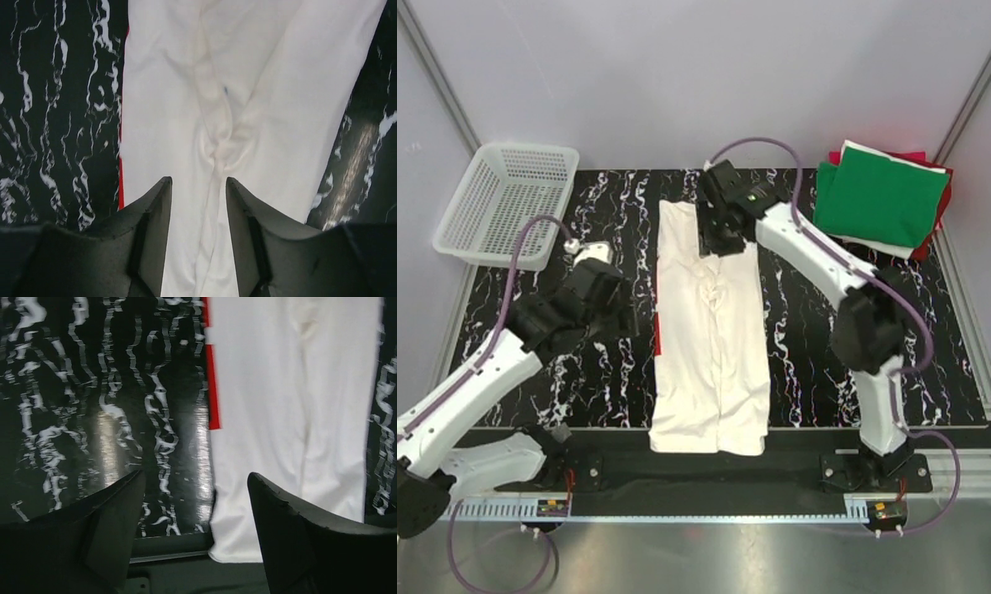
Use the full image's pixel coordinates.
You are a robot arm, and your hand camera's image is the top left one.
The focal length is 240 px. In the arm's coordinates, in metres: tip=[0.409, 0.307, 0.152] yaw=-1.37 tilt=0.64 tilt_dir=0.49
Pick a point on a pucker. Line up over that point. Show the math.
Pucker: at (220, 148)
Spot straight below the gripper: (223, 139)
Error right in the picture ≈ -0.003 m
Error up in the picture ≈ -0.011 m
Picture right, in the arm's axes = (cos(yaw), sin(yaw)) = (cos(-1.37), sin(-1.37)) = (0.199, -0.980)
Picture up, in the arm's axes = (-sin(yaw), cos(yaw)) = (0.980, 0.199)
Move = error right · picture right + error up · picture up = -0.003 · (0.199, -0.980) + (-0.011) · (0.980, 0.199) = (-0.011, 0.001) m
Target = tip + move = (0.409, 0.307) + (-0.011, 0.001) = (0.398, 0.308) m
Distance to move = √((-0.011)² + 0.001²) = 0.011 m
Lined up before moving (within 0.02 m)? 0.011 < 0.02, so yes
